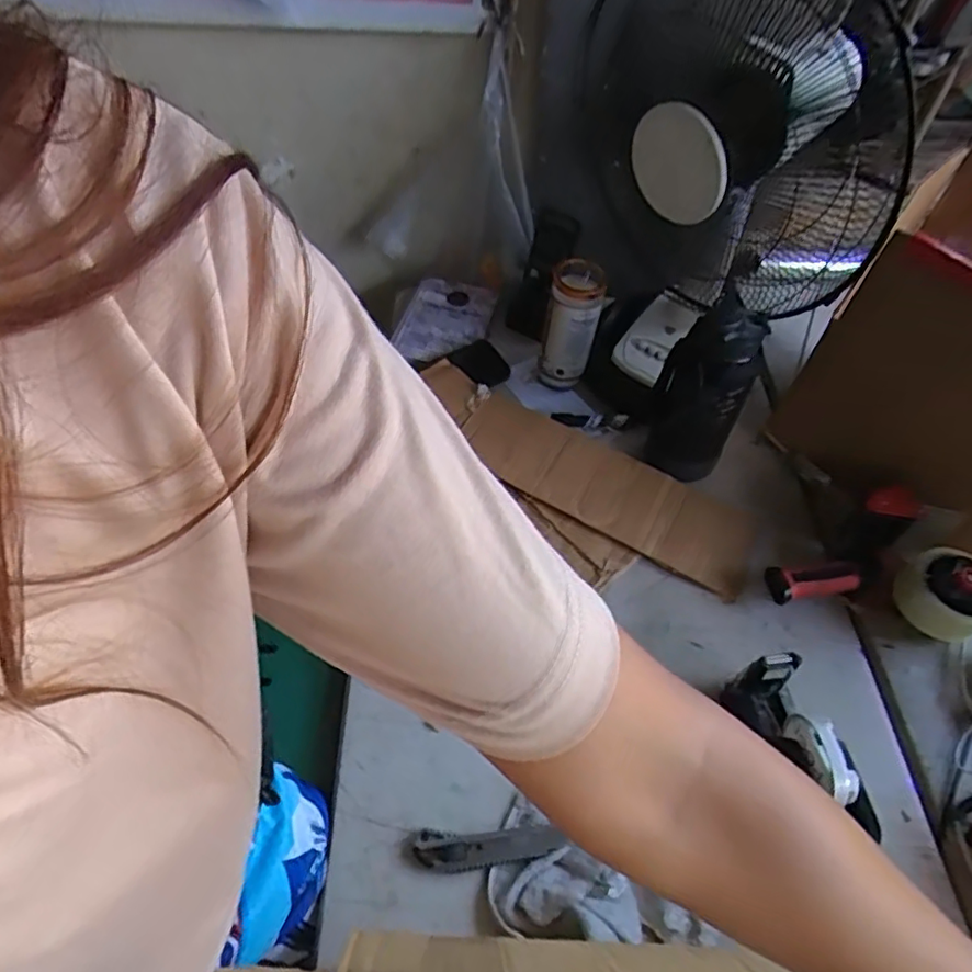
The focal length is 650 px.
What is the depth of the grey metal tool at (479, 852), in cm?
60.4
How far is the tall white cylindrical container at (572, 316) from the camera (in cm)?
90.7
